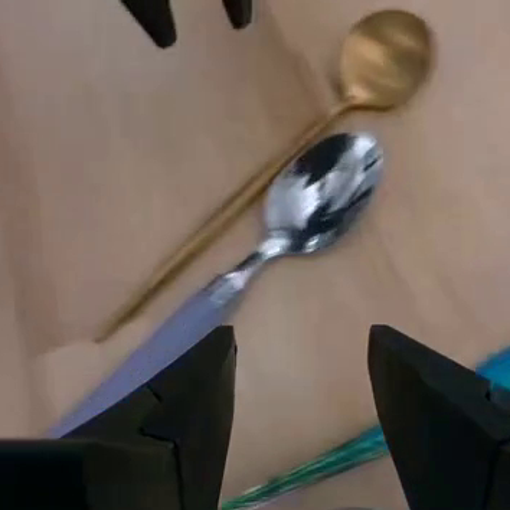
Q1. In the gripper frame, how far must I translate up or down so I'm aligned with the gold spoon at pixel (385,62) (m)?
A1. Up by 0.065m.

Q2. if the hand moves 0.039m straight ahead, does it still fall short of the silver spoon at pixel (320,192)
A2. Yes.

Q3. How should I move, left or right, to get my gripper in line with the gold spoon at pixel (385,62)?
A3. Right.

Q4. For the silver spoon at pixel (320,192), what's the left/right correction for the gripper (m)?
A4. Right by 0.009m.

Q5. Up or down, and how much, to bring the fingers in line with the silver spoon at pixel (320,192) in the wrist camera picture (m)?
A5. Up by 0.019m.

